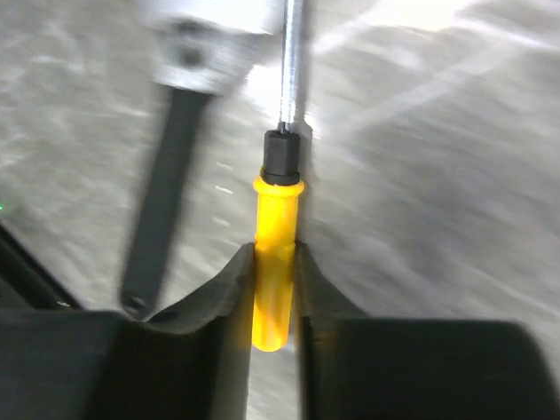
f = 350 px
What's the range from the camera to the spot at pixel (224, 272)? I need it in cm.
10.8
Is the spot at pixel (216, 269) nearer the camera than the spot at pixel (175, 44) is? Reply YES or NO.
NO
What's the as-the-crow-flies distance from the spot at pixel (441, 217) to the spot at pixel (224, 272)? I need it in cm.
8.2
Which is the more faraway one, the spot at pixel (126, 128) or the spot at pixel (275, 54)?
spot at pixel (126, 128)
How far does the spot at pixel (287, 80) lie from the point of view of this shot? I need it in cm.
12.4
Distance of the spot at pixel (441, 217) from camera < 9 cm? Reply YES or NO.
NO
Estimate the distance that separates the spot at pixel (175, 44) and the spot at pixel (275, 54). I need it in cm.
4.2
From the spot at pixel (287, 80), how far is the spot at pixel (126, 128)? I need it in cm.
8.1
